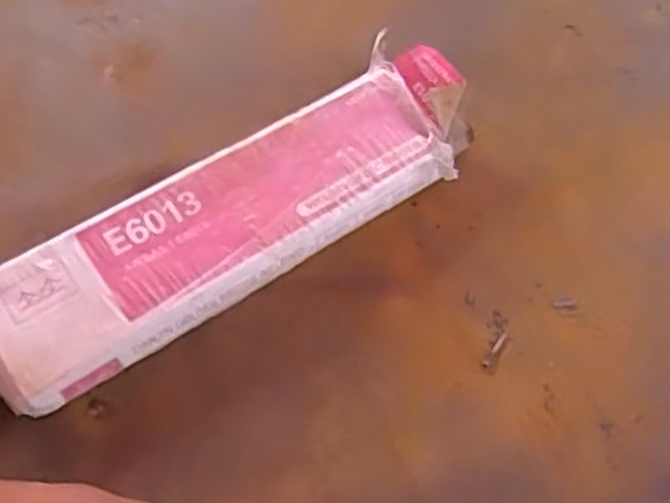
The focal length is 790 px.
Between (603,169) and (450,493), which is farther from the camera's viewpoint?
(603,169)

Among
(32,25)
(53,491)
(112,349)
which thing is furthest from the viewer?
(32,25)

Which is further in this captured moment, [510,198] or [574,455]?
[510,198]

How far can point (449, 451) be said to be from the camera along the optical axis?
47.0 cm

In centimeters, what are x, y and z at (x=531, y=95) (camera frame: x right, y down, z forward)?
(14.4, -11.5, 58.4)

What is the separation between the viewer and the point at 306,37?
59.2 cm

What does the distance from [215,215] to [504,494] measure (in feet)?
0.783

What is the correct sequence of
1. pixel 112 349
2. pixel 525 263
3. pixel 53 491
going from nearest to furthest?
pixel 53 491 → pixel 112 349 → pixel 525 263

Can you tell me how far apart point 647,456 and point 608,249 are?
0.446ft

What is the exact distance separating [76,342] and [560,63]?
39.6 centimetres

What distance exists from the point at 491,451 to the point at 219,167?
24.2 centimetres

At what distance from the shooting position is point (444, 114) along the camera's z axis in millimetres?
523

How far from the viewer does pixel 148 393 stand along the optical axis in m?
0.476

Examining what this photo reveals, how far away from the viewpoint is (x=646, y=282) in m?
0.524

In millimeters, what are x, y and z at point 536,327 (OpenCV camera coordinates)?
(130, 49, 510)

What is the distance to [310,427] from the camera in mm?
469

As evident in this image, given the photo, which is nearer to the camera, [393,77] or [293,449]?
[293,449]

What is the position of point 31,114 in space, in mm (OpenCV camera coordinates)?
(-212, -96, 556)

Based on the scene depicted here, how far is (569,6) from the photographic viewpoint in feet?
1.999

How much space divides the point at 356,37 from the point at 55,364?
315mm

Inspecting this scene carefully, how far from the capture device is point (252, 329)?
1.617 feet

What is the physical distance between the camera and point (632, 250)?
0.534 meters

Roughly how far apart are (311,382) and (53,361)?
0.149 m
